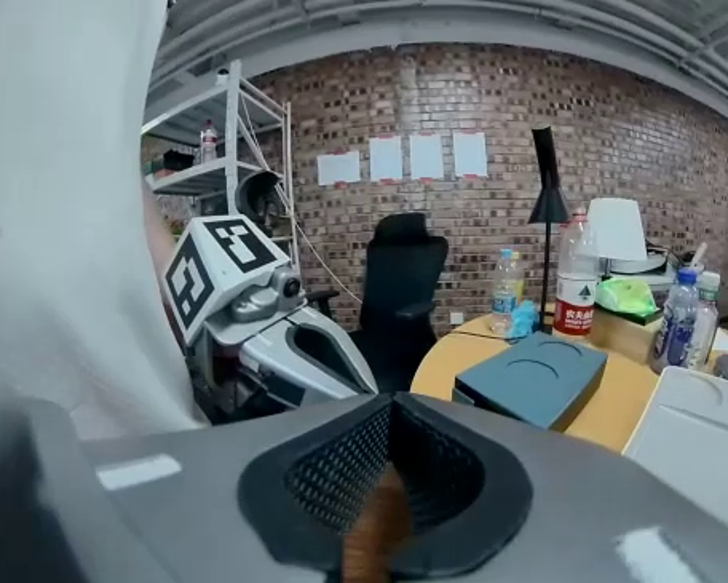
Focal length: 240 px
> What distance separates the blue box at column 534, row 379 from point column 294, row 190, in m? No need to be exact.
1.7 m.
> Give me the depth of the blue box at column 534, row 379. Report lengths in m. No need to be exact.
0.3 m.
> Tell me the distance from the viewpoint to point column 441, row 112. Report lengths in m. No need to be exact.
1.2 m.
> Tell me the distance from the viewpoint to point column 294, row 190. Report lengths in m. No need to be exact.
1.6 m.
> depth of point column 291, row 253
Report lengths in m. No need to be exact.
1.6 m.
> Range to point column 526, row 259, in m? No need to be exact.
1.3 m.
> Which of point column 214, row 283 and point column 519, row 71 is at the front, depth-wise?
Point column 214, row 283.
